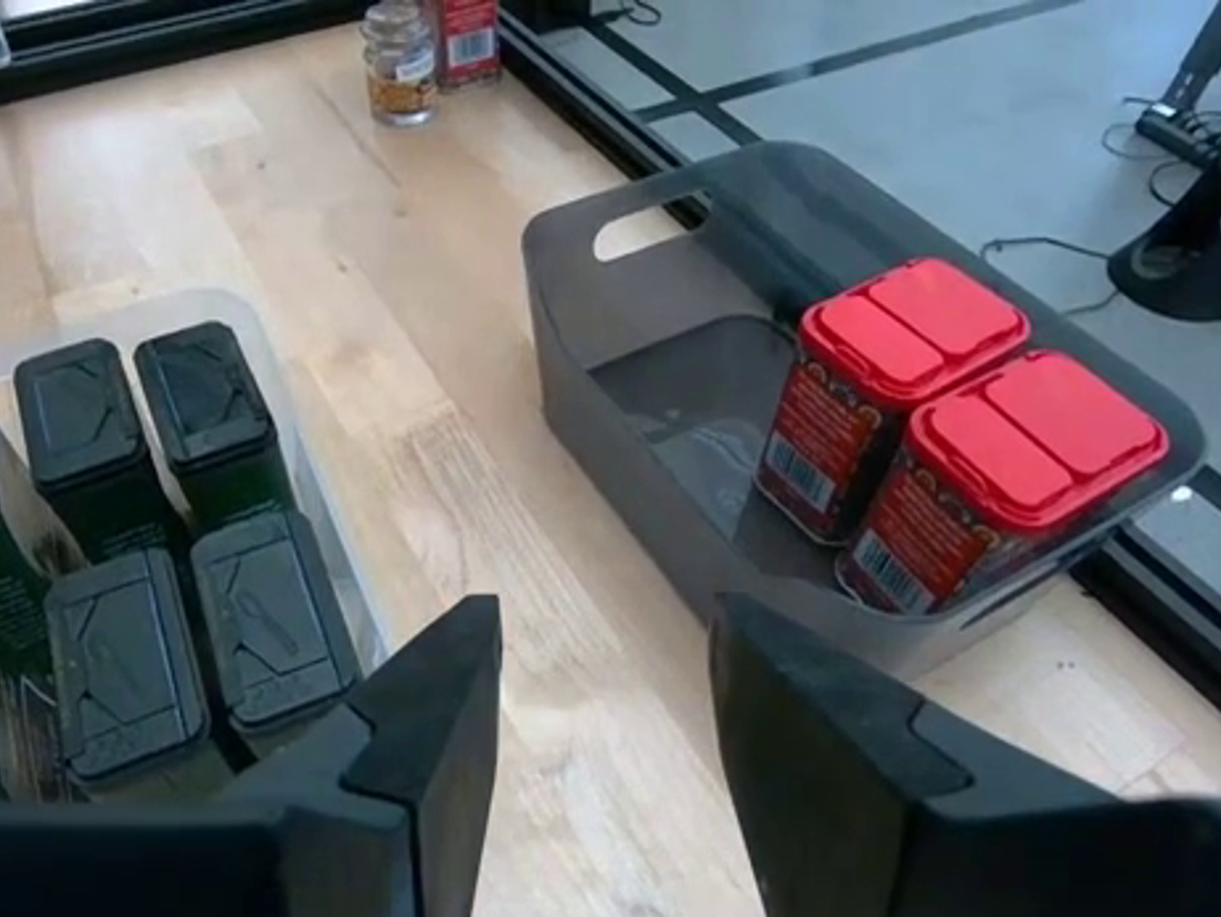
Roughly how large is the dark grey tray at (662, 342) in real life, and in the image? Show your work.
True size ~ 20.7 cm
Edges: (534, 223), (1045, 580)
Apparent size = sqrt((1045 - 534)**2 + (580 - 223)**2) = 623 px
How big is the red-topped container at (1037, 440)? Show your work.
True size ~ 9.9 cm
Edges: (842, 579), (1108, 387)
Apparent size = sqrt((1108 - 842)**2 + (579 - 387)**2) = 328 px
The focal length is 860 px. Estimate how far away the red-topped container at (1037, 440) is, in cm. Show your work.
Depth = focal length * true size / apparent size = 860 * 9.9 / 328 = 26.0 cm
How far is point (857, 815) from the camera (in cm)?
6.8
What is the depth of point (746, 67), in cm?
241.9
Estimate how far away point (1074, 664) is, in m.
0.288
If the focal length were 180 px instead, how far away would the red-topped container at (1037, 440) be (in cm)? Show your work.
Depth = focal length * true size / apparent size = 180 * 9.9 / 328 = 5.4 cm
